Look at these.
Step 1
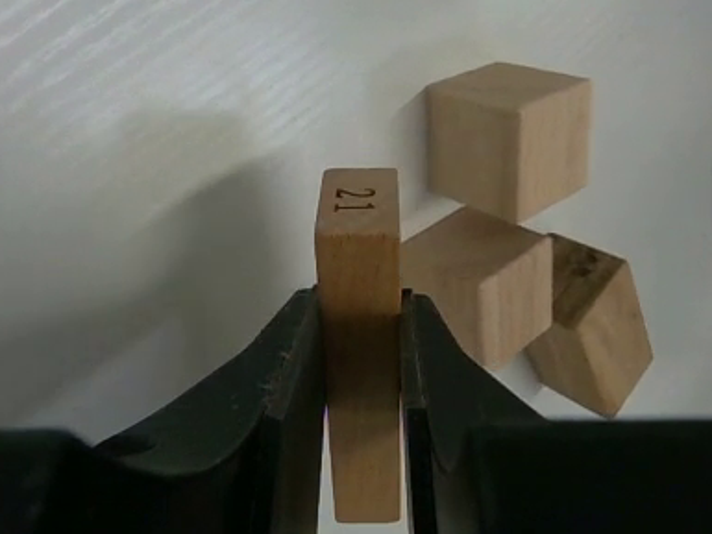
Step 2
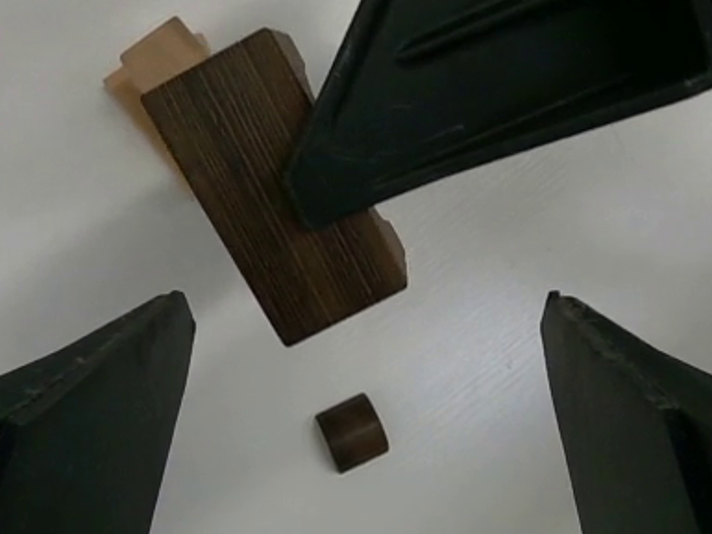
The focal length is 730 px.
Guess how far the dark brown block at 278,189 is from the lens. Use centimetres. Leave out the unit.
14.6
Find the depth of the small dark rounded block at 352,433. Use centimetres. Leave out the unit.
38.4
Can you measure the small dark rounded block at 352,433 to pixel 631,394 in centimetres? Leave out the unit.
30.2
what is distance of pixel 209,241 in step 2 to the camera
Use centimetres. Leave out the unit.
37.4
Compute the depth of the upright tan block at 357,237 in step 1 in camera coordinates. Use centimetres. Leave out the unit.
12.1
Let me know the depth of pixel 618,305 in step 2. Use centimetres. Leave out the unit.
43.0
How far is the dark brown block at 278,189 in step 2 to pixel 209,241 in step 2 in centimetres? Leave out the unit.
23.5
